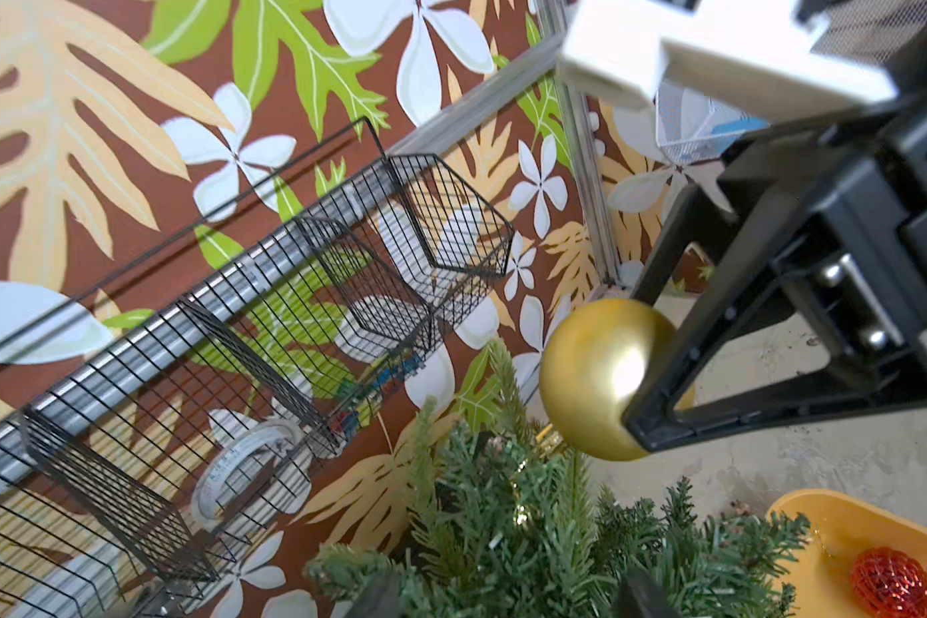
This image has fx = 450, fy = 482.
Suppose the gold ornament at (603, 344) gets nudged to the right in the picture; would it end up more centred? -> no
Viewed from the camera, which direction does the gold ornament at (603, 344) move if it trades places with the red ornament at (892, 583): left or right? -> right
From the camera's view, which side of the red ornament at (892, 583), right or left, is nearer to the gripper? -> left
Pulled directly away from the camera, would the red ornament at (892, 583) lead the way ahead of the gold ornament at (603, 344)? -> yes
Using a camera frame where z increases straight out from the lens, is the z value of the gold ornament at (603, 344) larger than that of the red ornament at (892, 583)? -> no
